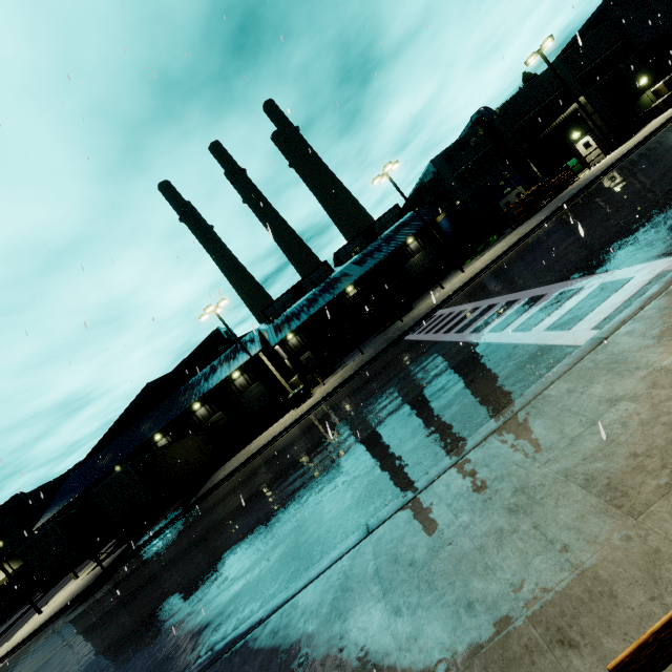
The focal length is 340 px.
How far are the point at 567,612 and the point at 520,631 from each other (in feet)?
1.35

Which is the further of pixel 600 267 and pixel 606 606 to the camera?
pixel 600 267

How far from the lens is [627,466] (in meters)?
3.35

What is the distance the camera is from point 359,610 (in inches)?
163

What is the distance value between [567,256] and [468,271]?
13.1m

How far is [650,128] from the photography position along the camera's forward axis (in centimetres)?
2344

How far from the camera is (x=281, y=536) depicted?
8242mm

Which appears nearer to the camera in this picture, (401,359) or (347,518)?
(347,518)

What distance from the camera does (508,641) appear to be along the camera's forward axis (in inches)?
109

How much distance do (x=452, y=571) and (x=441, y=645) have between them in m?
0.72

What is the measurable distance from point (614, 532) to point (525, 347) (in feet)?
18.5

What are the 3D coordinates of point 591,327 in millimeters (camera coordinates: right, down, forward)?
(5065, -177, 6656)

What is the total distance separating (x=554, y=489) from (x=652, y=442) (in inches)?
41.0

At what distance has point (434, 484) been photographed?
5289 millimetres

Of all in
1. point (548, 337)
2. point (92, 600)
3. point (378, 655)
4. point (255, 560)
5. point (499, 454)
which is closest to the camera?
point (378, 655)

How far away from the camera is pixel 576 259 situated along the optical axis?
10844mm

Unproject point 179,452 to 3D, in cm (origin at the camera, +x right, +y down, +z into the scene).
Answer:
(-1117, 826, 2391)

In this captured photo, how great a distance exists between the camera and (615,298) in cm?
696

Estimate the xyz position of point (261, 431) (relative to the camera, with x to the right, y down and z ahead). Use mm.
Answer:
(-7615, 9775, 34562)

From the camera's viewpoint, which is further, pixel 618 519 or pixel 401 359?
pixel 401 359

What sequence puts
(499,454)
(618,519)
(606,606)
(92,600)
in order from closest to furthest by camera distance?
(606,606) < (618,519) < (499,454) < (92,600)

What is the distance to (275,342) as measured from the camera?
3478cm

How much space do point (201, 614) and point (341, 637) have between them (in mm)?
5524
